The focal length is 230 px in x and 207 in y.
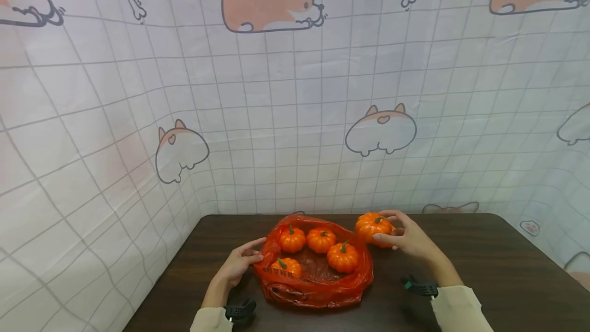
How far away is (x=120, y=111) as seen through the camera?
1.406ft

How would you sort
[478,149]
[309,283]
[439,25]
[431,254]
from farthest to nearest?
[478,149], [439,25], [309,283], [431,254]

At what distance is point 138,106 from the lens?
47.9 cm

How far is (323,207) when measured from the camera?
0.837 meters

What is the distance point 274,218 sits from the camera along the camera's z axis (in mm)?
873

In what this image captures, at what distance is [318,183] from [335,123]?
0.775 feet

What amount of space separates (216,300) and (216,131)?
467 mm

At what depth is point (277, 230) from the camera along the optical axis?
63.9 cm

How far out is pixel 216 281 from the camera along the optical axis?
0.497 metres

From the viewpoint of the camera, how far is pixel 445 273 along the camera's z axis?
1.397 feet

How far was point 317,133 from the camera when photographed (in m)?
0.676

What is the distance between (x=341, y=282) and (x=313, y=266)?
4.98 inches

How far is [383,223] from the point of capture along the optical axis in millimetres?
543

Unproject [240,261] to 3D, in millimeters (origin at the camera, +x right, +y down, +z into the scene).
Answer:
(-133, 253, 552)

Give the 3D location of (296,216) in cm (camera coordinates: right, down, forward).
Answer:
(0.1, 16.2, 66.3)

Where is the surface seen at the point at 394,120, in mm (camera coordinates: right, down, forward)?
(285, -148, 665)

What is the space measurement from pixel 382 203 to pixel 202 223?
65.3 cm

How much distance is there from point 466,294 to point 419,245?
110 millimetres

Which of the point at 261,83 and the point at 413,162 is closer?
the point at 261,83

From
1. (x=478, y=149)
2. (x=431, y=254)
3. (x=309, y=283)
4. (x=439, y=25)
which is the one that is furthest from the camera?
(x=478, y=149)

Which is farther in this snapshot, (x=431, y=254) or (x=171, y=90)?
(x=171, y=90)

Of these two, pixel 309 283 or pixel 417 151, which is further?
pixel 417 151

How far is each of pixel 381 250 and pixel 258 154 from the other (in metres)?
0.472
